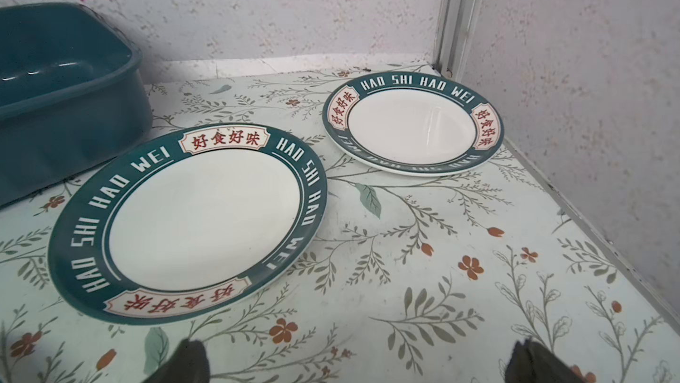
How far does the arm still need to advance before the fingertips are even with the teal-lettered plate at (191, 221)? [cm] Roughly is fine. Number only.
14

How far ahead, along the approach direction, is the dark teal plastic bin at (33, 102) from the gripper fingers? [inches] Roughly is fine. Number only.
6

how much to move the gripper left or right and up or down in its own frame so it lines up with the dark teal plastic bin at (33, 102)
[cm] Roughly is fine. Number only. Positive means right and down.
(-22, -4)

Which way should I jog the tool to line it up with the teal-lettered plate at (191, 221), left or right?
left

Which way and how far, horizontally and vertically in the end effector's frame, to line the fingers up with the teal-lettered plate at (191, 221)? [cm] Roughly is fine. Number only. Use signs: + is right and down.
(-13, 5)

